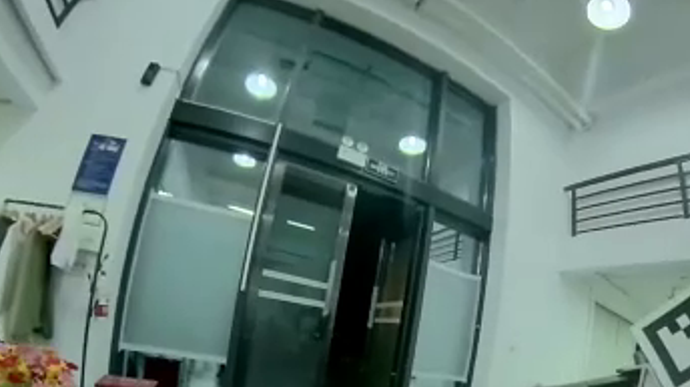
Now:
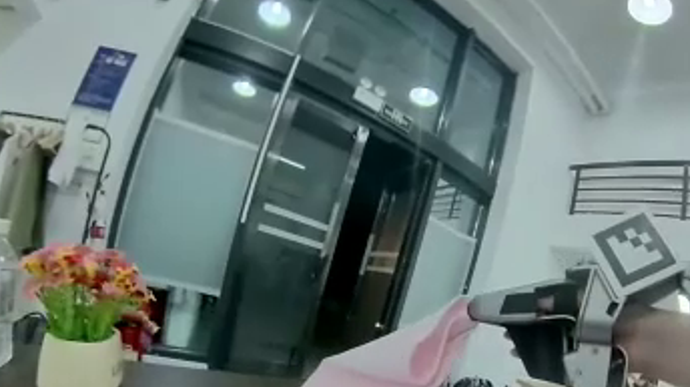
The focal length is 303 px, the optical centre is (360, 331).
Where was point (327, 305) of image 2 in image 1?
[338, 361]
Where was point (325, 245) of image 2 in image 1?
[327, 303]
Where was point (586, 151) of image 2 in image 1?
[577, 169]
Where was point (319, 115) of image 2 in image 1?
[308, 178]
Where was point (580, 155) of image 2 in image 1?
[572, 174]
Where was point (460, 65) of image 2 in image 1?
[438, 108]
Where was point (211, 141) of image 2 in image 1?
[206, 215]
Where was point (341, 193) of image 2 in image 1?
[337, 250]
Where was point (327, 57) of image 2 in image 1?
[316, 121]
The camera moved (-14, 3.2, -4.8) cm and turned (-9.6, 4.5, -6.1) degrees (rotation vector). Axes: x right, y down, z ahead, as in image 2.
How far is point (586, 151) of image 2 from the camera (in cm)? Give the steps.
Match in image 1: (577, 169)
Lens distortion: too large to triangulate
Estimated depth ≈ 339.3 cm
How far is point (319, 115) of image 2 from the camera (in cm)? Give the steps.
Match in image 1: (308, 178)
Lens distortion: too large to triangulate
Estimated depth ≈ 225.2 cm
